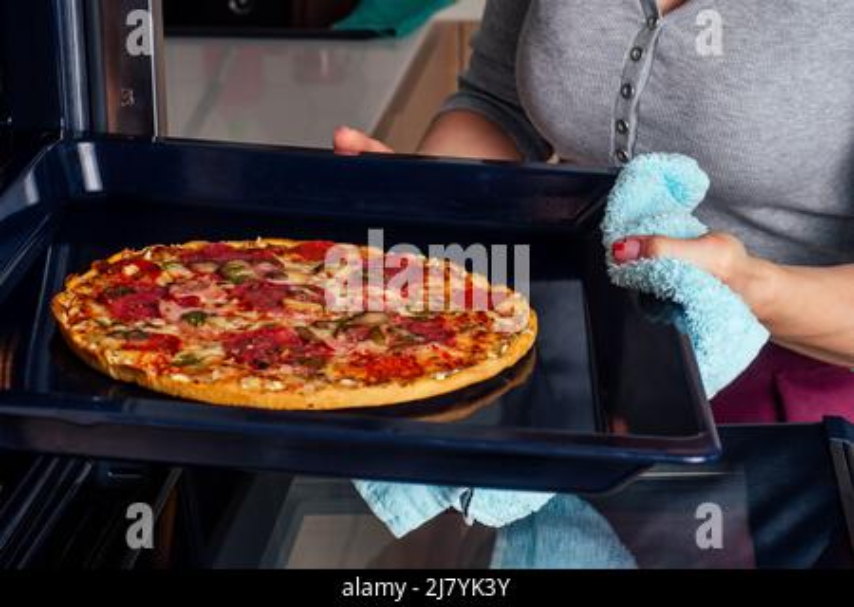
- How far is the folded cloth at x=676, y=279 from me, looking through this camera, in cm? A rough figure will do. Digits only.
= 137
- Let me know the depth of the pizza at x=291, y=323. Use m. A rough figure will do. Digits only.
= 1.43
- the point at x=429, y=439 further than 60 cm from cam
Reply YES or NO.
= YES
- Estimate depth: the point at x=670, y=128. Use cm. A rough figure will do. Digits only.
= 173
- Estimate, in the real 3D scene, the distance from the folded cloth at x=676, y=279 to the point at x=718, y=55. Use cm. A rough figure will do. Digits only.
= 36
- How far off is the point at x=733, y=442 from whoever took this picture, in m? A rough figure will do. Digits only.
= 1.41
